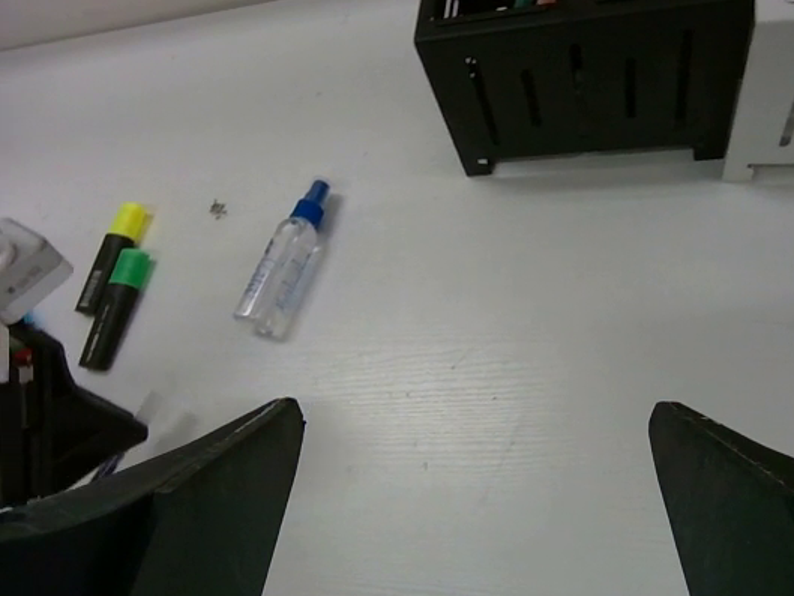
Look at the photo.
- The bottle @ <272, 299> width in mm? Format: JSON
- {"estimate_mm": 39}
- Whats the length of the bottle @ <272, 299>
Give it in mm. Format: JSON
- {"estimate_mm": 130}
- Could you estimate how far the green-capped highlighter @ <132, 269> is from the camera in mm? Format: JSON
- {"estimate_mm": 489}
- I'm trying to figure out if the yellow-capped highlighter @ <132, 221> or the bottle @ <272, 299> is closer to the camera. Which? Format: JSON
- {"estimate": "bottle"}
